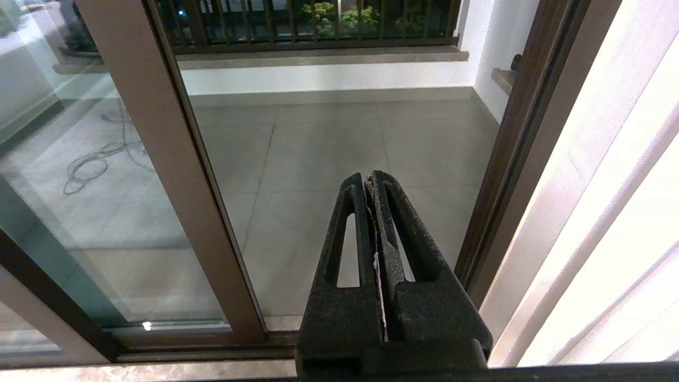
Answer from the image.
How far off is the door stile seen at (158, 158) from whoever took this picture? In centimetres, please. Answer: The depth is 55.0 cm.
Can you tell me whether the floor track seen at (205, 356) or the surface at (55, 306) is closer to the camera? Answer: I'd say the surface at (55, 306).
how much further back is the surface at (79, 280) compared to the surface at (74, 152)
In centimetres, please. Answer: It's 26.5 cm deeper.
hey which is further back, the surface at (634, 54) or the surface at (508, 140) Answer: That would be the surface at (508, 140).
